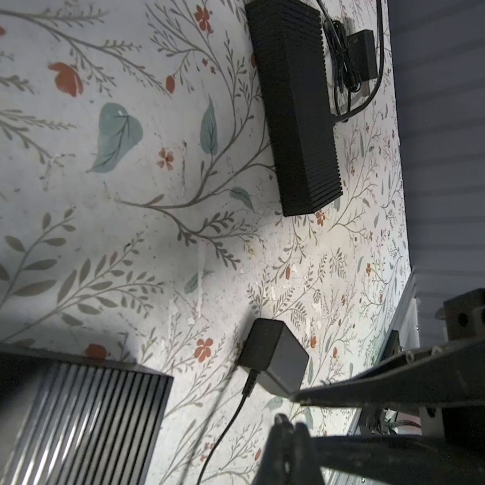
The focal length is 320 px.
Question: How far is the ribbed black box at pixel 285,23 beyond where the jaws currently end, along the gripper axis (meters)? Round it. Answer in a sentence.
Answer: The along-axis distance from the fingertips to the ribbed black box at pixel 285,23 works out to 0.19 m.

Question: According to the camera on the gripper, do we move up or down to point at the ribbed black box at pixel 285,23? Answer in a sentence.
Answer: In the wrist camera image, pointing straight at the ribbed black box at pixel 285,23 requires the gripper to move up.

Question: fingers to the small cube adapter at pixel 273,354 how far
I need it in meters. Round it. Reply in plain English.
Answer: Distance from the fingertips to the small cube adapter at pixel 273,354: 0.11 m.

